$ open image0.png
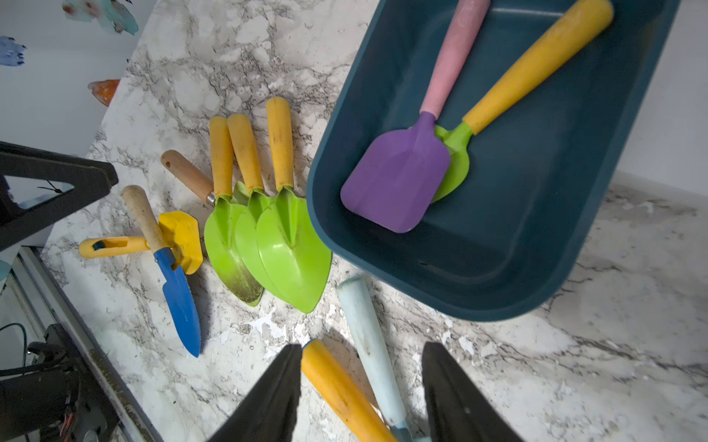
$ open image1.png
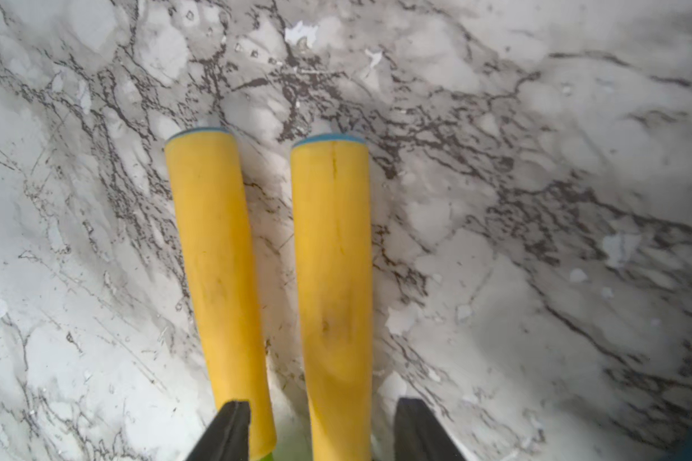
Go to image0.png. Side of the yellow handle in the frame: right.
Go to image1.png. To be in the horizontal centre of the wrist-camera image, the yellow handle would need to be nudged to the right.
